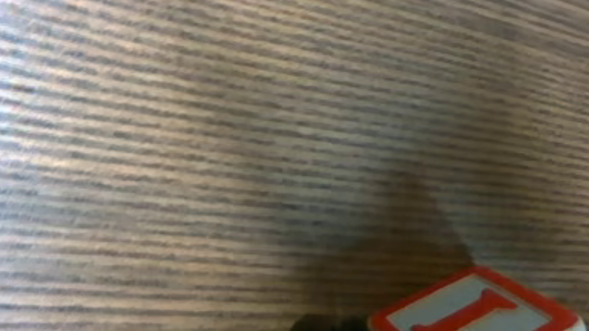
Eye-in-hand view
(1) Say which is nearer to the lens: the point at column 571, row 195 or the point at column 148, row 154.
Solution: the point at column 148, row 154
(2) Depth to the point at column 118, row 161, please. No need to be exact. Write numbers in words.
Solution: eighty-five millimetres
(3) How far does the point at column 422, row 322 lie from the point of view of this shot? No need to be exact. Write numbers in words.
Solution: ninety-four millimetres
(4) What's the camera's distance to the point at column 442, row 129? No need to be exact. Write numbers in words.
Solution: one hundred three millimetres
